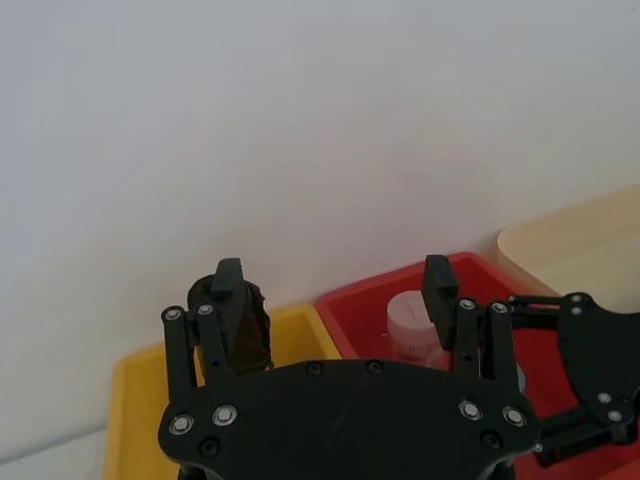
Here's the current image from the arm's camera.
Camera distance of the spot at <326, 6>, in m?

0.32

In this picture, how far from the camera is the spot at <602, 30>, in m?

0.39

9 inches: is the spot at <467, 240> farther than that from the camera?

yep

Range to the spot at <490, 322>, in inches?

6

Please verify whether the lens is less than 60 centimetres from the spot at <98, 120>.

yep

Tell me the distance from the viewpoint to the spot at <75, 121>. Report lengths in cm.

29

